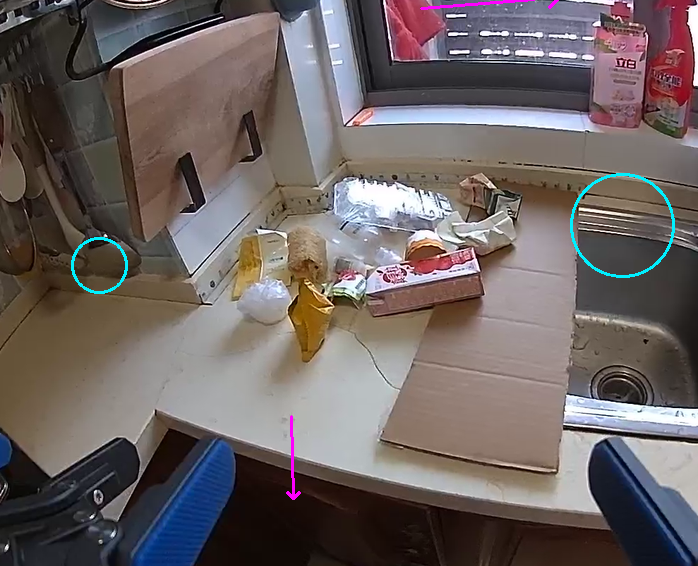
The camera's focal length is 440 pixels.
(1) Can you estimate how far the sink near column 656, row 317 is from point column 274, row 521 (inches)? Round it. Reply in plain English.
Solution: I'd say 33 inches.
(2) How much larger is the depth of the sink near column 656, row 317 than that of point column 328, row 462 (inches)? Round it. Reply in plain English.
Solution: Around 9 inches, I think.
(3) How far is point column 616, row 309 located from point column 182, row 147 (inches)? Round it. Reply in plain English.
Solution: It's about 29 inches.
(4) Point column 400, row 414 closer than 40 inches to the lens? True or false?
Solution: True.
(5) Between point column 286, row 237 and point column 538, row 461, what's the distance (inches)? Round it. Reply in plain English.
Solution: Around 18 inches, point to point.
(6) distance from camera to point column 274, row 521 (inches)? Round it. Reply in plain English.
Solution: The camera is 31 inches from point column 274, row 521.
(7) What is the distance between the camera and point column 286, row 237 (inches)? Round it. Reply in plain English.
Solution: It's roughly 25 inches from the lens.
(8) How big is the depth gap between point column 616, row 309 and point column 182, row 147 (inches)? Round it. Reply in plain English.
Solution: 6 inches, approximately.
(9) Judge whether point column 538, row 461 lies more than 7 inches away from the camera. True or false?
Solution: True.
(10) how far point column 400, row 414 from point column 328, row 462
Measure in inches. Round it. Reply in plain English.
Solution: The distance is about 3 inches.
